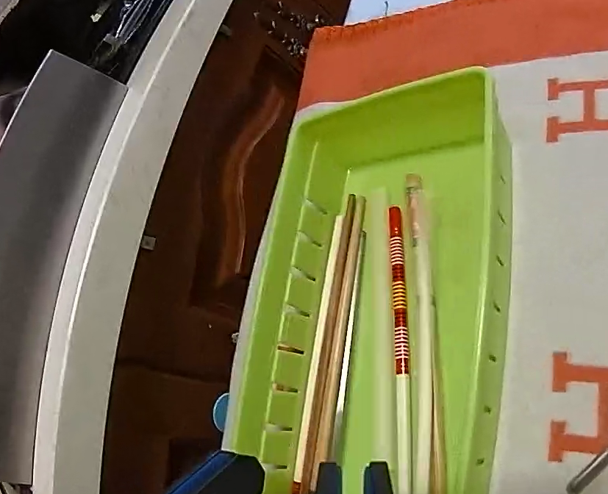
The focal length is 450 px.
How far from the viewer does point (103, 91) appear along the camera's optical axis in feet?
1.21

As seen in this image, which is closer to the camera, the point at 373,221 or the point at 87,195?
the point at 373,221

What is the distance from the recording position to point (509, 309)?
179 millimetres

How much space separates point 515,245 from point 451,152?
67 mm

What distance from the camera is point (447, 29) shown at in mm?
274

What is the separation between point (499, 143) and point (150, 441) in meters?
0.31

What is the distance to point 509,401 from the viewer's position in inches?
6.47

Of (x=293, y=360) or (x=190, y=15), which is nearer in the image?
(x=293, y=360)

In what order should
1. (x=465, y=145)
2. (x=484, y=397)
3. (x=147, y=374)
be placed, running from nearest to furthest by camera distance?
(x=484, y=397) → (x=465, y=145) → (x=147, y=374)

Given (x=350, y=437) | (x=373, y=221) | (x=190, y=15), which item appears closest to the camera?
(x=350, y=437)

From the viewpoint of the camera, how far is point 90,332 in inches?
10.97

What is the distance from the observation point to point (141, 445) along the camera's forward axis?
12.13 inches

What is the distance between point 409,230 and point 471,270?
0.04 metres

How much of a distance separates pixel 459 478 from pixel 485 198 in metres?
0.10

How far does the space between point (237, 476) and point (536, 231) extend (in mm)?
165

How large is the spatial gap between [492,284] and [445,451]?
7.6 centimetres

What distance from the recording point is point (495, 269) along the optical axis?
16.6cm

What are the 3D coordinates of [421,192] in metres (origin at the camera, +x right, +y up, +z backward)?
(0.061, 0.031, -0.233)

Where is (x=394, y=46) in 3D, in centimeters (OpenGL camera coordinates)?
(6.0, 14.8, -29.8)

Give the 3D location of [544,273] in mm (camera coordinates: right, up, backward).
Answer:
(104, -7, -176)

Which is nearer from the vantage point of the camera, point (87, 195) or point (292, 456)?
point (292, 456)

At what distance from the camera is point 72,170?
343 millimetres

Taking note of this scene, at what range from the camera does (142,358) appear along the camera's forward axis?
324 mm
